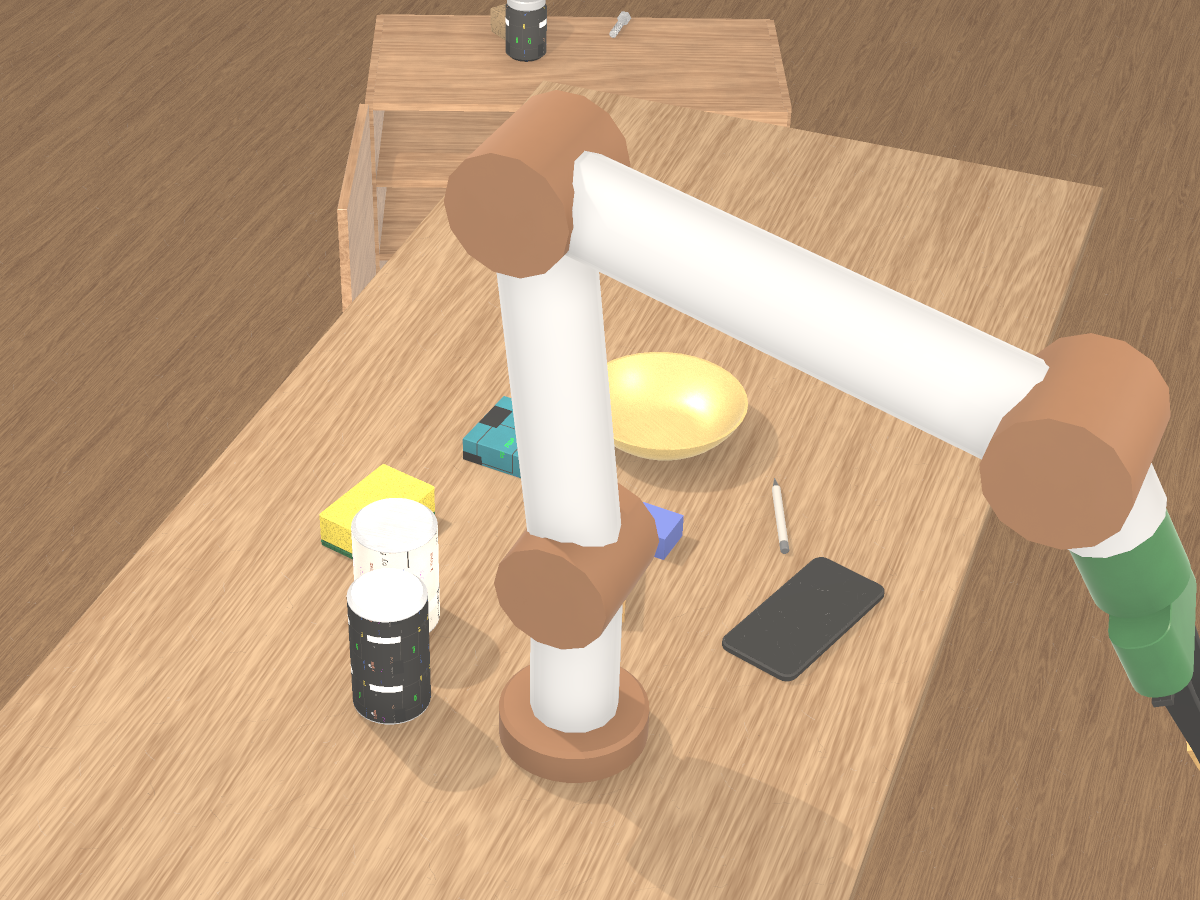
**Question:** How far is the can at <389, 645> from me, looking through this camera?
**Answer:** 1.73 metres.

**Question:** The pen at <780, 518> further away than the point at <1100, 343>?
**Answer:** Yep.

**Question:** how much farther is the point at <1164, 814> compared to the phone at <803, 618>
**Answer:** 1.10 metres.

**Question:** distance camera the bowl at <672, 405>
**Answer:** 2.17 metres.

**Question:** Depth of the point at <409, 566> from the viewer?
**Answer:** 1.82 metres.

